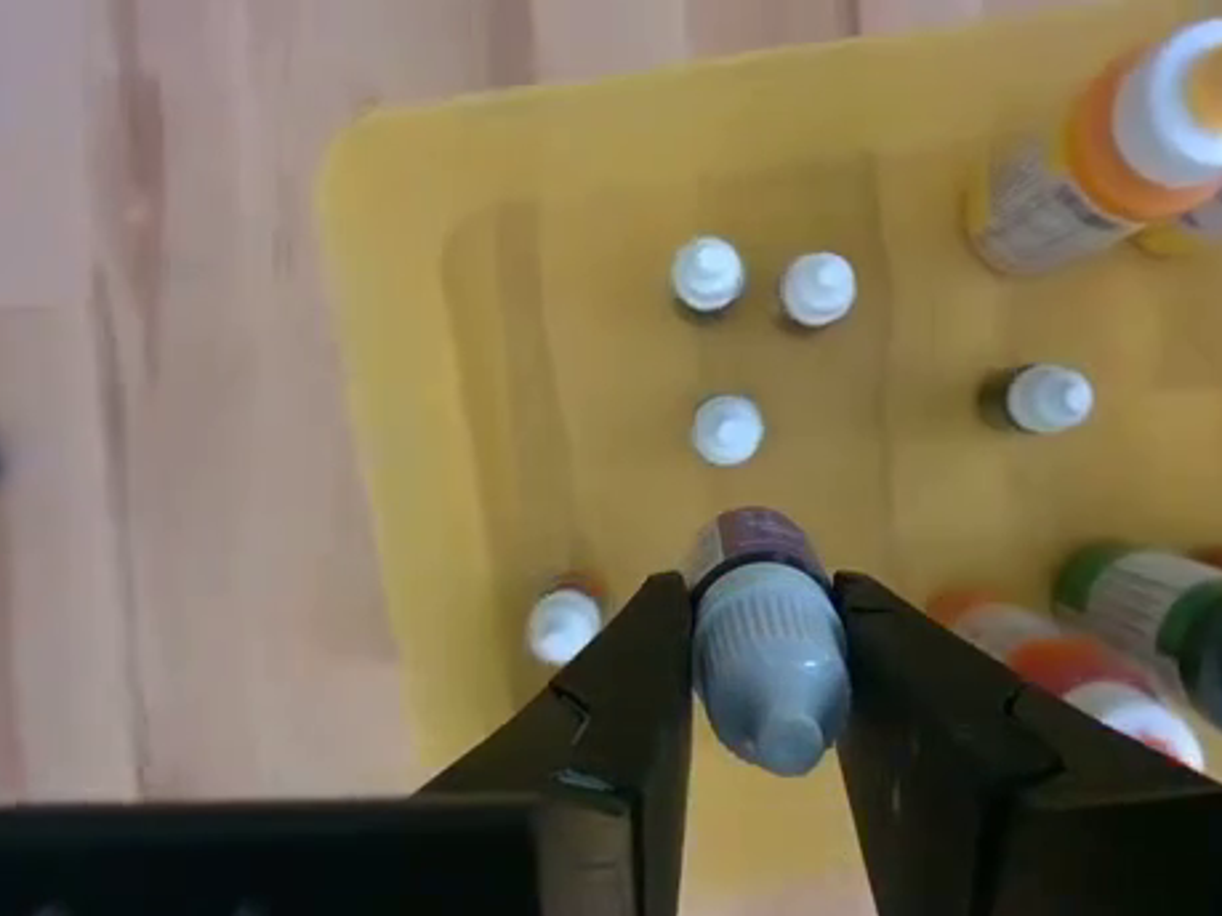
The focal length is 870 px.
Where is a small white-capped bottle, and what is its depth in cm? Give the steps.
Pixel: (706, 275)
Opposite edges: (679, 249), (732, 302)
Apparent size = √((732 − 679)² + (302 − 249)²) = 75 px
Actual size ≈ 1.8 cm
Distance = focal length × actual size ÷ apparent size = 870 × 1.8 ÷ 75 = 20.9 cm
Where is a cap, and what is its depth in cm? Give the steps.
Pixel: (818, 283)
Opposite edges: (781, 290), (855, 290)
Apparent size = 855 − 781 = 74 px
Actual size ≈ 1.9 cm
Distance = focal length × actual size ÷ apparent size = 870 × 1.9 ÷ 74 = 22.3 cm
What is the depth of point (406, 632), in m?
0.259
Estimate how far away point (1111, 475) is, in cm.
26.1
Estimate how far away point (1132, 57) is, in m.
0.172
